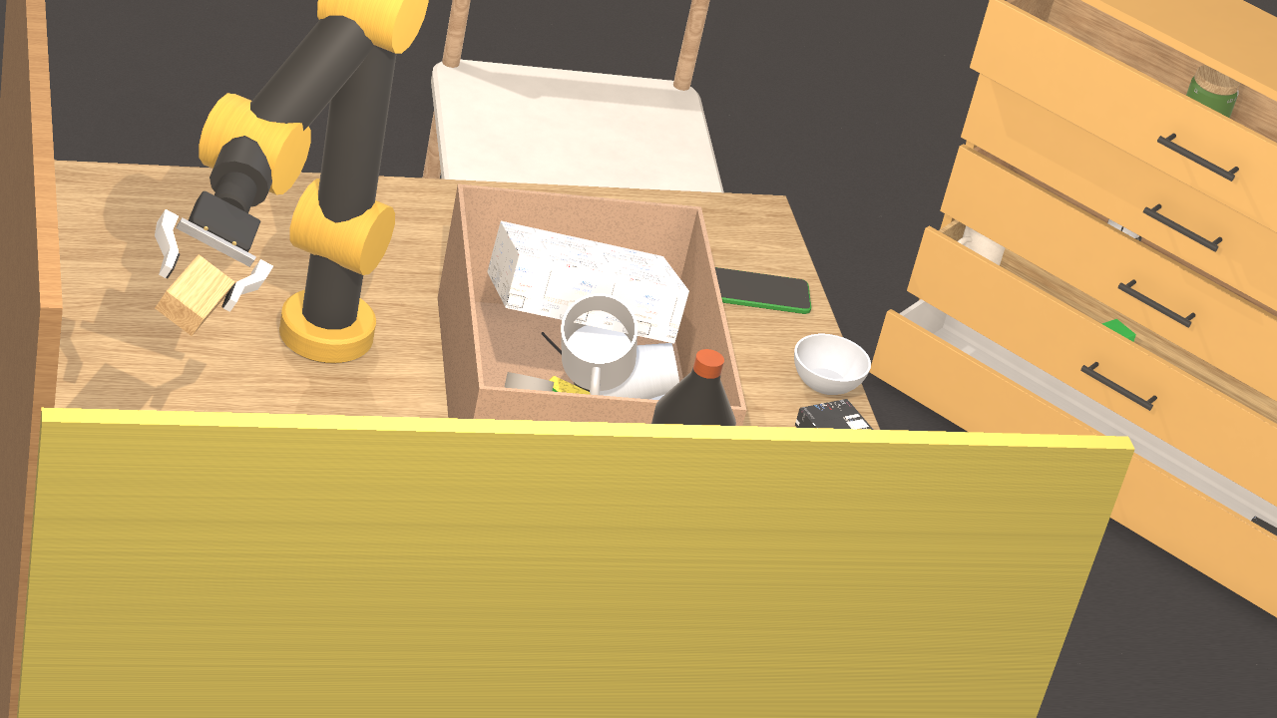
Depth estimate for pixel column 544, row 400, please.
314 cm
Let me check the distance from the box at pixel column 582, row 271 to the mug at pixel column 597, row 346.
10 cm
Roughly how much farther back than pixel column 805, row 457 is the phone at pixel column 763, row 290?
93 cm
